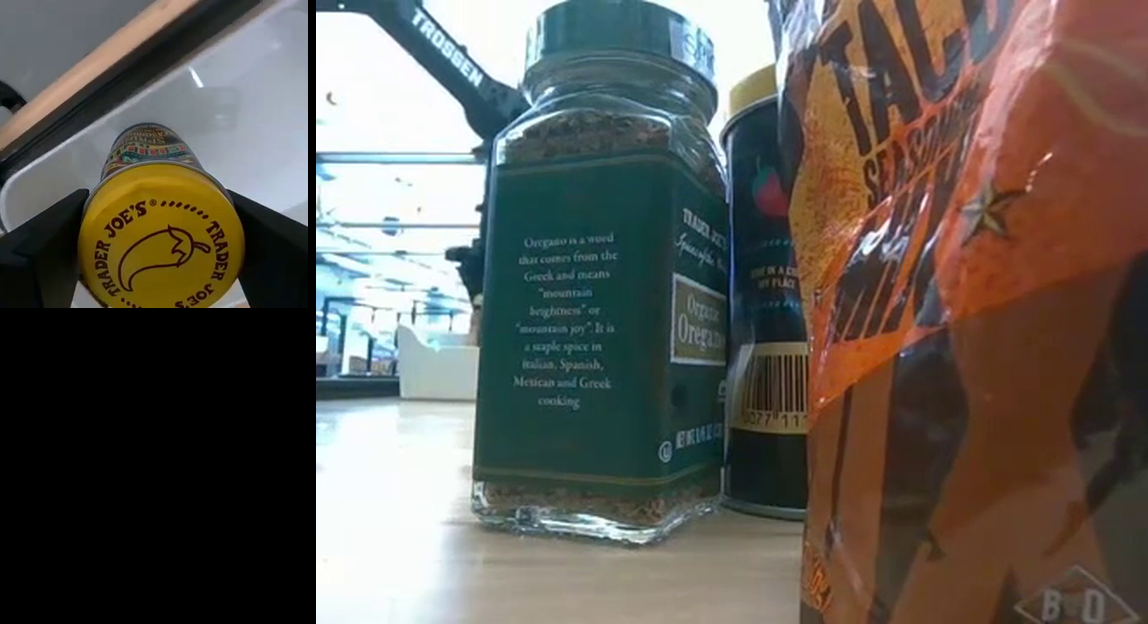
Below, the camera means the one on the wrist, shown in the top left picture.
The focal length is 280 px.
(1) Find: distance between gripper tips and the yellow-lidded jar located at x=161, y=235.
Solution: It measures 1.3 inches.
